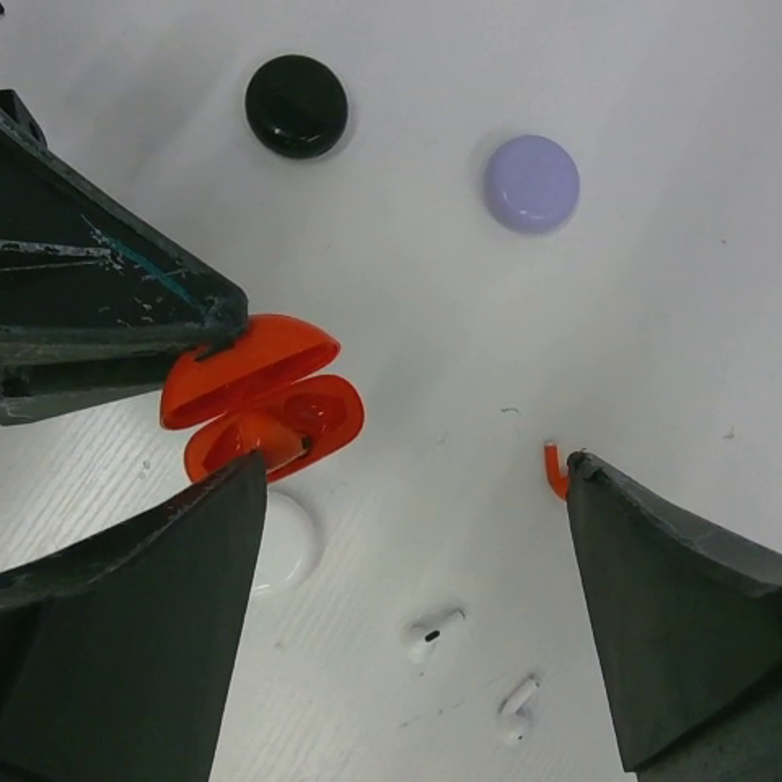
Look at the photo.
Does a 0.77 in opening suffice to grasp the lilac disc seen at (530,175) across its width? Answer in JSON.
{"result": false}
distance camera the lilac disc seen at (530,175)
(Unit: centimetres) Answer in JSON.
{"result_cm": 32}
